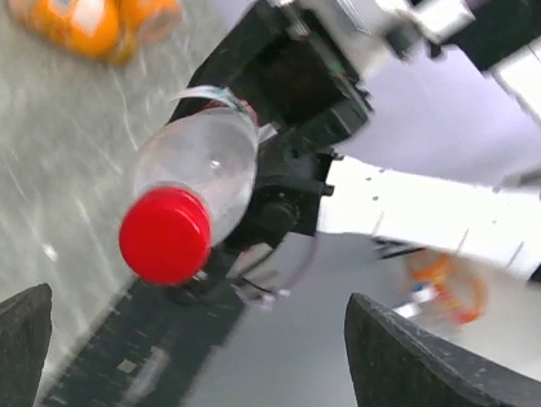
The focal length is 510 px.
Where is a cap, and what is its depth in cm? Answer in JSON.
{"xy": [165, 235], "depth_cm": 17.4}
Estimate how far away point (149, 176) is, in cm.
20.3
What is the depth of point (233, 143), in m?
0.241
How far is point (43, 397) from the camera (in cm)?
39.8
